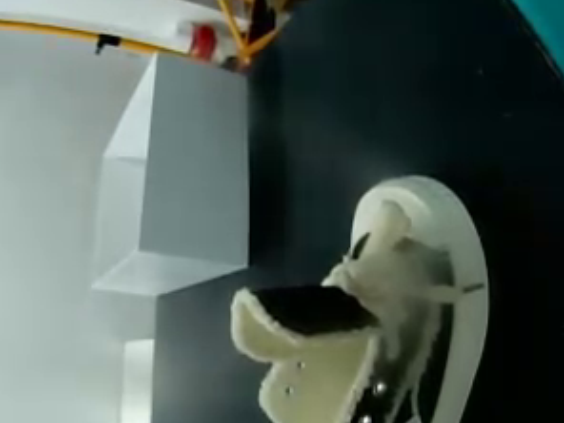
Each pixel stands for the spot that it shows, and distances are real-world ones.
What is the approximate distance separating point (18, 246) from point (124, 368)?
0.659m

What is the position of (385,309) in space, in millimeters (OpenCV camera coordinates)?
(57, 49, 208)

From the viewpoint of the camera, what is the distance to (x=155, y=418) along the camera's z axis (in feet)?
2.209

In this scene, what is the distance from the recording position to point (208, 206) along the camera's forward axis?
0.489 metres

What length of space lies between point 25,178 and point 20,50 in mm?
734

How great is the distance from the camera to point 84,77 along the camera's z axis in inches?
67.73

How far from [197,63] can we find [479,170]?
1.386 ft

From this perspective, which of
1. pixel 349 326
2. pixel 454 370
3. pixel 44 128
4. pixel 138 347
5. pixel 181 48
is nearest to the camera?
pixel 349 326

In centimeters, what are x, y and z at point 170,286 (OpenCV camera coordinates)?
(-18.9, 12.7, 65.7)

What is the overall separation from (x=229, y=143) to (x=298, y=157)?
4.91 inches

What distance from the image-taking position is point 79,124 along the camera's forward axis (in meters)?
1.627

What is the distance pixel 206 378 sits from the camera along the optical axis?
52.5 cm

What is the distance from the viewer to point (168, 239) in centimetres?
44.7

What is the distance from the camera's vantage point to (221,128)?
0.535 meters

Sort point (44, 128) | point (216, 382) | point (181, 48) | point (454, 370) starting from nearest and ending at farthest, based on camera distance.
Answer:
point (454, 370) → point (216, 382) → point (44, 128) → point (181, 48)

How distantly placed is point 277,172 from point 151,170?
14.8 cm

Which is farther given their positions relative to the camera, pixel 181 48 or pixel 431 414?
pixel 181 48

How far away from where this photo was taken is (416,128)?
12.36 inches

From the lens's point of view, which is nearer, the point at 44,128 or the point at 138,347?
the point at 138,347

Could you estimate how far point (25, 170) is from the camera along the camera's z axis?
4.679 feet

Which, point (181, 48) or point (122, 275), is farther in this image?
point (181, 48)

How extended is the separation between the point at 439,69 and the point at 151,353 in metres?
1.195

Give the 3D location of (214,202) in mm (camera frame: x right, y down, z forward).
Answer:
(-83, -11, 494)
